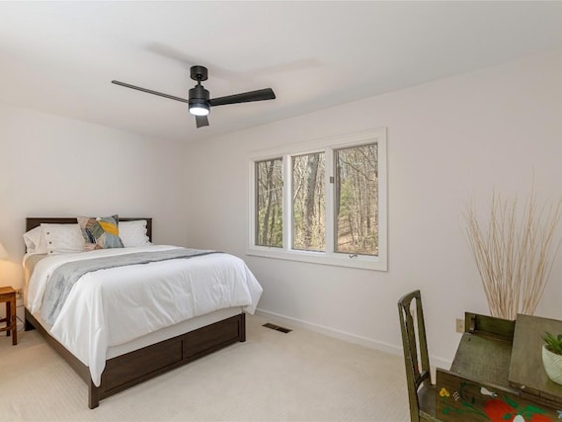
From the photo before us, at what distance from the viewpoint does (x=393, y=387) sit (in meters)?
2.30

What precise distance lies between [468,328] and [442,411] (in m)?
0.64

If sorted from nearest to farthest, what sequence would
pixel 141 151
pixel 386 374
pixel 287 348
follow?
pixel 386 374, pixel 287 348, pixel 141 151

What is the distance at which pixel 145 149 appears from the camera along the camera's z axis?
4.38 m

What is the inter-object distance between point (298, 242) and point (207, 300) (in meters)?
1.40

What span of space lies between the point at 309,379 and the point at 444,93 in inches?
100

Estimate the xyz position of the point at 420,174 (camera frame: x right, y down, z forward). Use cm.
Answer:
(120, -32, 273)

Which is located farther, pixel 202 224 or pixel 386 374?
pixel 202 224

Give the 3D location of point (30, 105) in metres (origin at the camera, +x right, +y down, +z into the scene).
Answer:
(-2.63, -1.11, 3.15)

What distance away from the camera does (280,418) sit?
1.94 metres

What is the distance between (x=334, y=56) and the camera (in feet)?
7.38

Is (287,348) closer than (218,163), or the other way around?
(287,348)

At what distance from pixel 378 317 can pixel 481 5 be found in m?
2.45

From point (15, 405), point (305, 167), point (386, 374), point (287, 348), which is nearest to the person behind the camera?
point (15, 405)

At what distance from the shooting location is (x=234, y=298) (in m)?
2.86

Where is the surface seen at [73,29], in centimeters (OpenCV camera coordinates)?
(-127, -112, 185)

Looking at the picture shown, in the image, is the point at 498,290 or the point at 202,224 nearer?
the point at 498,290

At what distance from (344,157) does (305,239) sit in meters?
1.03

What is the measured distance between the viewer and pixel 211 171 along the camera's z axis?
448 centimetres

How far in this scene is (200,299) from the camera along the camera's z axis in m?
2.56

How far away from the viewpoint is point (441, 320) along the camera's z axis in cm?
261

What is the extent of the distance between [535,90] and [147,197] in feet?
14.3

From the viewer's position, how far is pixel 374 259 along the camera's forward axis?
3.03 m
